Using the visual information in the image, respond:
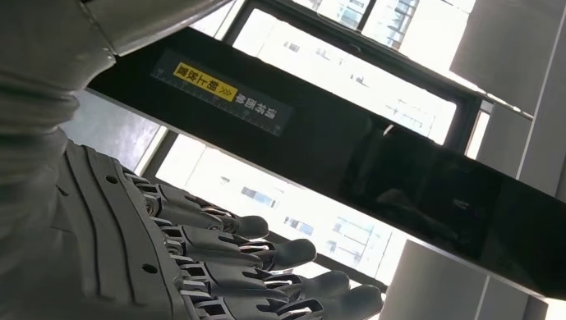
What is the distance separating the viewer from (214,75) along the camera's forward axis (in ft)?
1.716

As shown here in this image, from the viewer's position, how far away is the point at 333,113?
0.519 meters

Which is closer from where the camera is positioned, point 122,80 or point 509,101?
point 122,80

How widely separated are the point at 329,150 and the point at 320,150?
12 millimetres

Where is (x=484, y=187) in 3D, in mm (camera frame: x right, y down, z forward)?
(297, 41, 504)

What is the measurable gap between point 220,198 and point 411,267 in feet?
4.105

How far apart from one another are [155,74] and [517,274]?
1.946 ft

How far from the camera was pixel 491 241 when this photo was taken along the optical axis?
0.489 metres

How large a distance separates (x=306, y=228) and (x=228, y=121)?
1820mm

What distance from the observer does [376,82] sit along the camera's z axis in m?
2.639

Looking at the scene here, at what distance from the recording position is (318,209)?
227.5 cm

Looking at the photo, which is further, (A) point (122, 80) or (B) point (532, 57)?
(B) point (532, 57)

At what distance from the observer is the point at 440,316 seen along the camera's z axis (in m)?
2.012

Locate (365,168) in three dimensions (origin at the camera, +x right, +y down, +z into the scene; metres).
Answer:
(0.118, 0.013, 0.504)

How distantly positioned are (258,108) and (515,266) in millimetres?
434

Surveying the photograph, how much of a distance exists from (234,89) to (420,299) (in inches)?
78.09

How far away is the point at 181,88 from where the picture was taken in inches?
20.37

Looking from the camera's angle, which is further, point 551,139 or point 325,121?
point 551,139

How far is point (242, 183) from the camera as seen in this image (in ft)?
7.548

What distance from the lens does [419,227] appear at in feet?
1.608

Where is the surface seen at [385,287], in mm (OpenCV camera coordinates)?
(639, 794, 2144)
